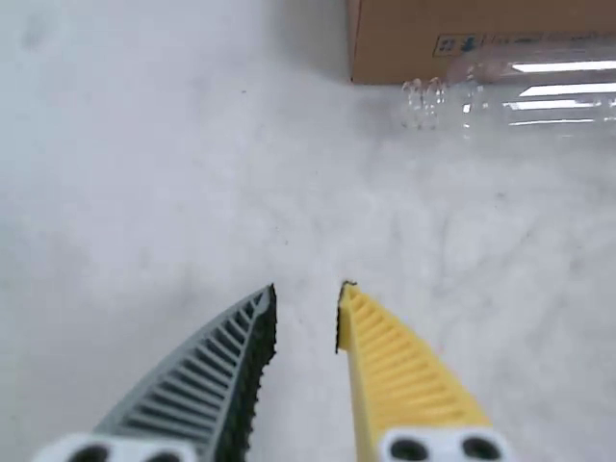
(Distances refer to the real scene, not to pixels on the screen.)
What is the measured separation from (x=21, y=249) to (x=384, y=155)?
0.156 metres

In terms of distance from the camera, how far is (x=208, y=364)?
0.096 m

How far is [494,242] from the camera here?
0.176 metres

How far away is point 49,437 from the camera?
0.483ft

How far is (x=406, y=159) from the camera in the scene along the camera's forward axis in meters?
0.193

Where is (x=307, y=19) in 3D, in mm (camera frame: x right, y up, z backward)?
(-1, 112, -230)

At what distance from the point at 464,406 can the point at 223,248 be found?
0.376 ft

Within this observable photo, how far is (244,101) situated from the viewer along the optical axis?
0.207 meters

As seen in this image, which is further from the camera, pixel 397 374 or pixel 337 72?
pixel 337 72

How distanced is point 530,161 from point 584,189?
0.025m

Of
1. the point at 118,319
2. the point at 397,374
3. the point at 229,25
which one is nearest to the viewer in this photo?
the point at 397,374

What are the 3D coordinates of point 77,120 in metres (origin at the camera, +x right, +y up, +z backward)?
(-0.108, 0.052, -0.203)

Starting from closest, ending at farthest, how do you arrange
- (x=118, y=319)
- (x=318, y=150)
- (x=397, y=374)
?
(x=397, y=374), (x=118, y=319), (x=318, y=150)

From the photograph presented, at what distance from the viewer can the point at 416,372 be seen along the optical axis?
0.311ft

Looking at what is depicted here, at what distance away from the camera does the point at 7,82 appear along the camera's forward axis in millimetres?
213

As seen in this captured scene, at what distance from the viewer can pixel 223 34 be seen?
0.741ft

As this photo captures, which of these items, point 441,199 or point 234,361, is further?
point 441,199

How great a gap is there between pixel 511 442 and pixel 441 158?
11.4 cm

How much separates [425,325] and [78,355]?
12.8cm

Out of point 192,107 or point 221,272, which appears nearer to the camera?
point 221,272

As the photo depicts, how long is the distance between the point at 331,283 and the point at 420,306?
0.035 meters

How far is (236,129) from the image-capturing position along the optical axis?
0.656 ft

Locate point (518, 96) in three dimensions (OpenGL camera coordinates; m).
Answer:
(0.096, 0.062, -0.201)
